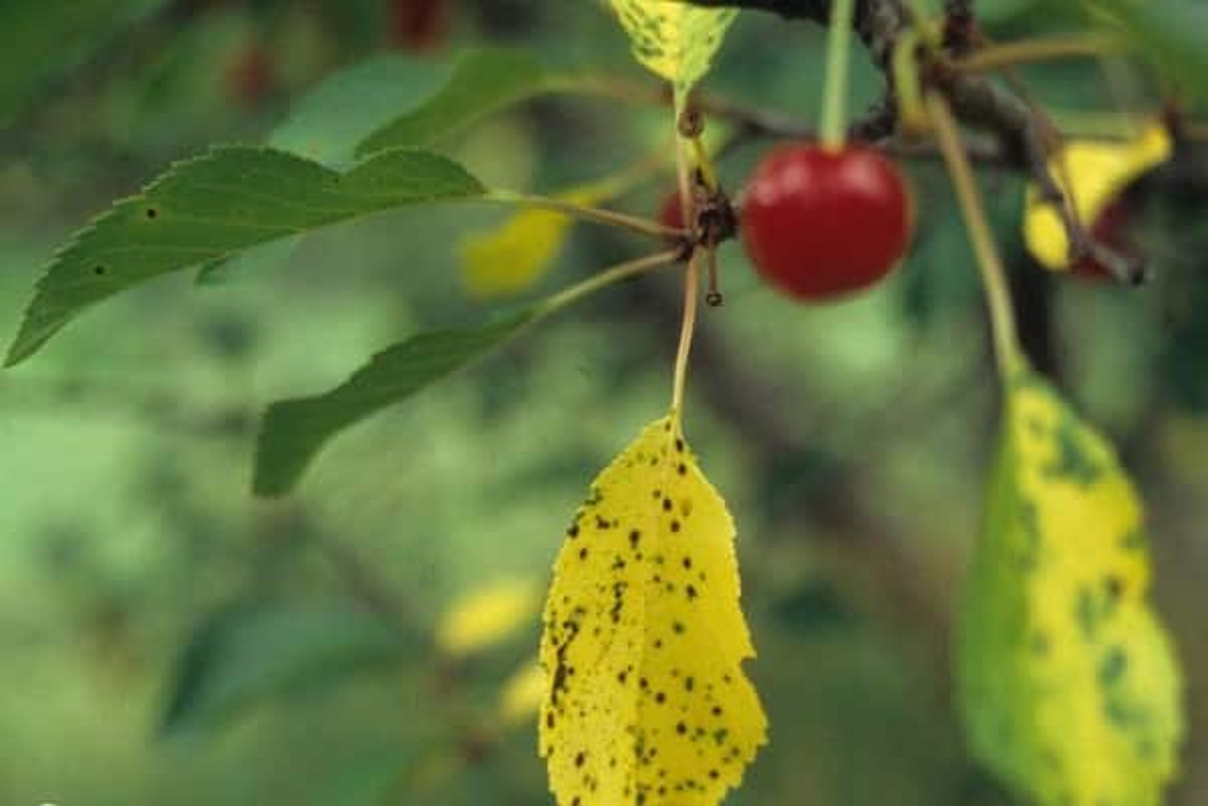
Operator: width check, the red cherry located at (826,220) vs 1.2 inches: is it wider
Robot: no
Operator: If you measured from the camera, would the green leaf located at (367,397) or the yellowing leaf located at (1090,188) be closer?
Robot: the green leaf
